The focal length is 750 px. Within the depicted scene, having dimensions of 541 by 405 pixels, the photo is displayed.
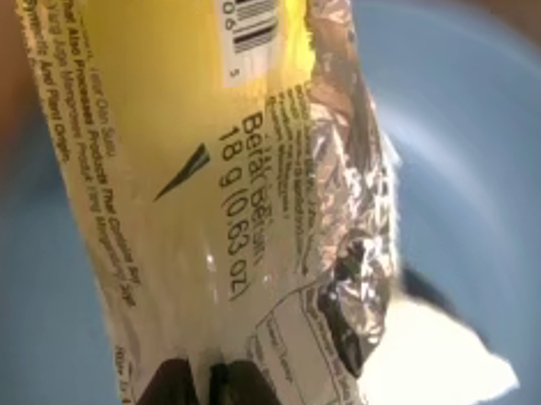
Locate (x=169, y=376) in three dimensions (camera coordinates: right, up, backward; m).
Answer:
(-0.012, -0.020, -0.087)

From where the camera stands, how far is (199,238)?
89 mm

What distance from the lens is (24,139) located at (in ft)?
0.843

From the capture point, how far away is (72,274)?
23.9cm

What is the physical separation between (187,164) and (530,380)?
0.199 metres

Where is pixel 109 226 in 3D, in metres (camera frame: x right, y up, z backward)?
(-0.019, -0.003, -0.087)

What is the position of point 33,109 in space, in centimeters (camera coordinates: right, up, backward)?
(-8.5, 3.3, -26.0)

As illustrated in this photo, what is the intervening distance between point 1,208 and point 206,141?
0.140 meters

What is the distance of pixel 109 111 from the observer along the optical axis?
0.083 m

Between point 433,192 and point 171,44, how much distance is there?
0.194 m

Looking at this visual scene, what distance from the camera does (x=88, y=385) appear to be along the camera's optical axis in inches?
9.37

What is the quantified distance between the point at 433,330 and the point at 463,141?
0.063 meters

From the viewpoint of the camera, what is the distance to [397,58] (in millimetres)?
244

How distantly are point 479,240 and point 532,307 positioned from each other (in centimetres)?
2.7

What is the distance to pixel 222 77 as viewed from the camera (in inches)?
3.42

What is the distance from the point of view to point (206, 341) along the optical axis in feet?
0.300

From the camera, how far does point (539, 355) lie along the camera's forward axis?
0.253 m

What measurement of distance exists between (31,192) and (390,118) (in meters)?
0.122
